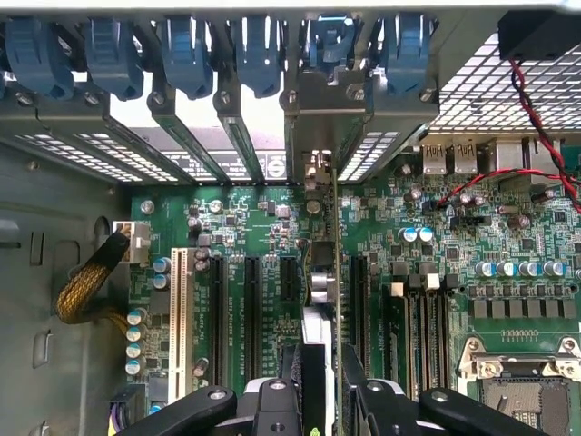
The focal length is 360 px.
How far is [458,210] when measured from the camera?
21.5 centimetres

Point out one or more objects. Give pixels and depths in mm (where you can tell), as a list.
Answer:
- CPU socket (522, 385): 204 mm
- gpu (335, 272)

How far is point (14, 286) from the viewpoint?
0.14 meters

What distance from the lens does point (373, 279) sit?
0.21 m

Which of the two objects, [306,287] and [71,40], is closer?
[71,40]

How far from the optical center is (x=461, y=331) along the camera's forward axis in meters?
0.21

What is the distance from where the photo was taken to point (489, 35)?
0.325 ft

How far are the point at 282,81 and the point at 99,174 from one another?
0.12 m

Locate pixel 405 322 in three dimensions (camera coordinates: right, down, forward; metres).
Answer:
(0.064, 0.055, 0.196)

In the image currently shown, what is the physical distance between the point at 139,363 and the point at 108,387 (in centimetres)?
2.0

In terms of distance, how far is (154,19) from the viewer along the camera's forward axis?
94 millimetres

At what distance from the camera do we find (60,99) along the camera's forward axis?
10.6 cm

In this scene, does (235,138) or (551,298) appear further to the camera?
(551,298)

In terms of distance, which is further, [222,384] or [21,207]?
[222,384]

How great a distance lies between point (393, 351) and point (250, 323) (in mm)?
85

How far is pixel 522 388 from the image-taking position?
0.671 ft

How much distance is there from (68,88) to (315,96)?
0.07 meters

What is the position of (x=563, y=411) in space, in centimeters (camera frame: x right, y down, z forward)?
(15.7, 10.9, 20.4)
